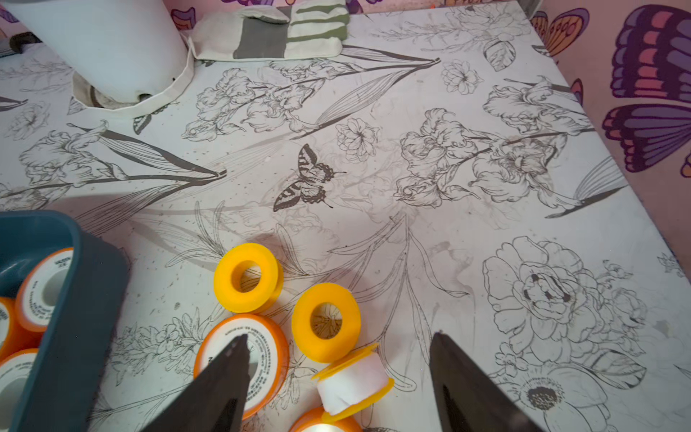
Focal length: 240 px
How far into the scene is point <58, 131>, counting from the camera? 33.2 centimeters
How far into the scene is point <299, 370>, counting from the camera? 21.2 centimeters
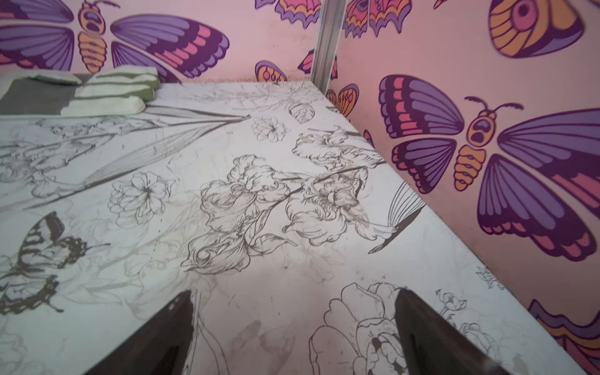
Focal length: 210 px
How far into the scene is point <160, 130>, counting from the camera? 27.4 centimeters
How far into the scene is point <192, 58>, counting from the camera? 38.9 centimeters
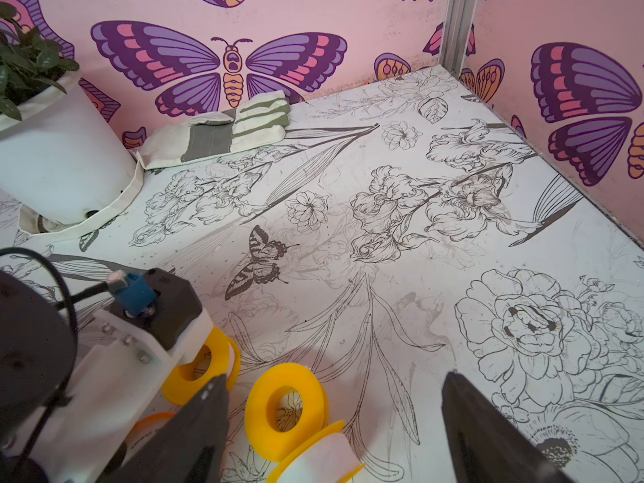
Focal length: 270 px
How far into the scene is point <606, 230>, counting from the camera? 25.5 centimeters
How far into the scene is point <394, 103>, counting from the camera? 43.4 centimeters
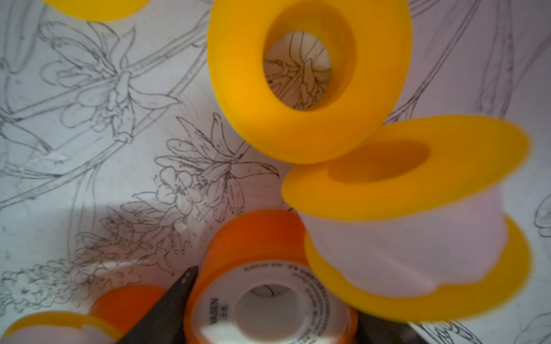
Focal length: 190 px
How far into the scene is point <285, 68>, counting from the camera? 7.7 centimeters
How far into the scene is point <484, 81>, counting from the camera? 8.2 centimeters
